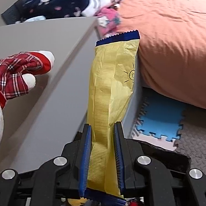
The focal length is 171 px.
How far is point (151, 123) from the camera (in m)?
0.971
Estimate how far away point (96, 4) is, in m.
0.725
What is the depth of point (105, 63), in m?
0.147
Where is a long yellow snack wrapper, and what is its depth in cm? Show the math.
Location: (110, 93)
Endpoints: (87, 109), (125, 114)
Size in pixels = √((125 - 87)² + (114 - 109)²) = 38 px
True size ≈ 3.0 cm
Depth = focal length × true size / size in pixels = 171 × 3.0 / 38 = 13.5 cm
